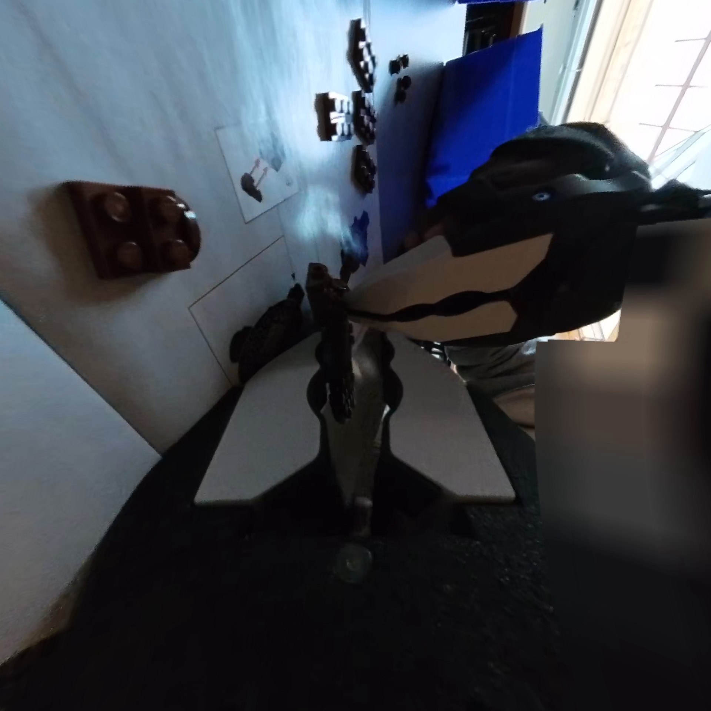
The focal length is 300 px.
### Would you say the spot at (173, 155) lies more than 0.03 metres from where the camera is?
Yes.

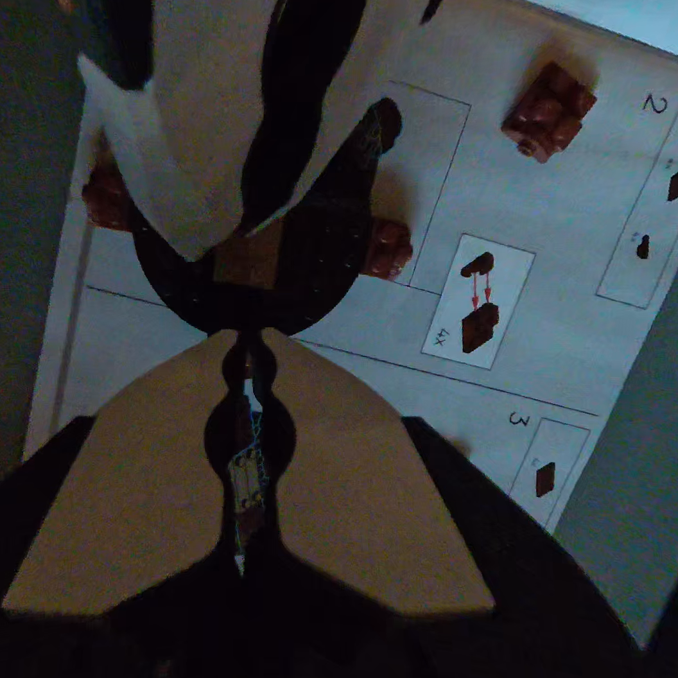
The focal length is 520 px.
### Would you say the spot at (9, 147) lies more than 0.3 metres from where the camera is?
No.

